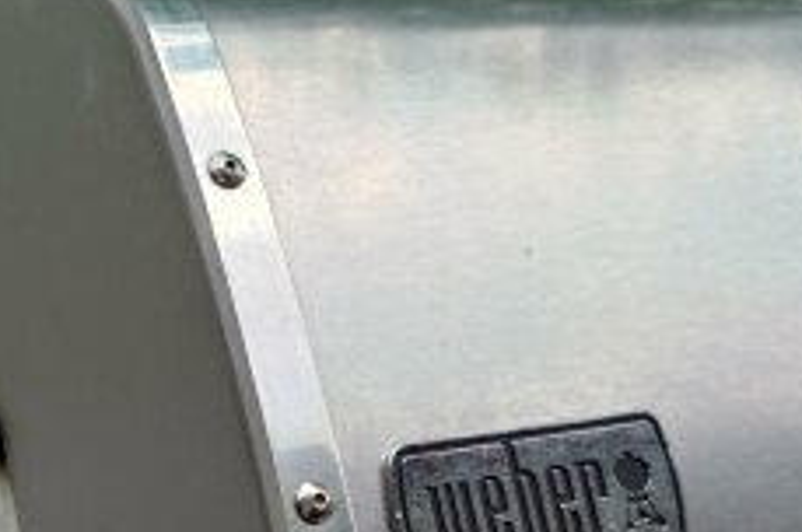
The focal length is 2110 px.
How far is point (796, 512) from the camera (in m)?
0.768
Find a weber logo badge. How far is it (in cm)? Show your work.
Pixel: (534, 505)
Endpoints: (397, 526), (674, 484)
Apparent span = √((674 - 397)² + (526 - 484)²) = 280 px
Real span ≈ 9.7 cm
Depth = focal length × real span / apparent span = 2110 × 9.7 / 280 = 73.1 cm
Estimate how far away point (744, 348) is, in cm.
78.0
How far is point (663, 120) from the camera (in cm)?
81.4
